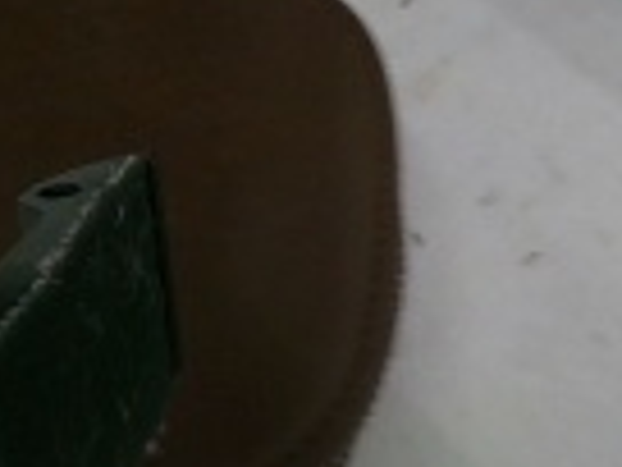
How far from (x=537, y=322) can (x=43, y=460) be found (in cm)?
10.4

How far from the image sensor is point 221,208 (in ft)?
0.47

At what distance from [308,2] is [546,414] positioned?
0.259 feet

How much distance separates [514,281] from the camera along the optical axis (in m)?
0.17

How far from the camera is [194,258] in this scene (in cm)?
13.7

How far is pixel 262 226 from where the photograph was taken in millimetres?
142

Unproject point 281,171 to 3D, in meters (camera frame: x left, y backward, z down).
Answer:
(0.004, -0.148, -0.009)

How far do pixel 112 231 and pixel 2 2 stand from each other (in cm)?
8.3

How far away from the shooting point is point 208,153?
149 mm

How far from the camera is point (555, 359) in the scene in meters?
0.16

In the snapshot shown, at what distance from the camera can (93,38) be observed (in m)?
0.16

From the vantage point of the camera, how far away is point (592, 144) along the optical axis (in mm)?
192

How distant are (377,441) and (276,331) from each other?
1.22 inches

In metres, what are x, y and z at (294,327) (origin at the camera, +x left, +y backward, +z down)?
(0.002, -0.133, 0.012)

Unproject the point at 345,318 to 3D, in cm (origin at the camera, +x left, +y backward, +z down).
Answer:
(-0.5, -13.5, 1.1)

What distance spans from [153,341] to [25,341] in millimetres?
27

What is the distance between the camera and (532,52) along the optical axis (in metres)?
0.21
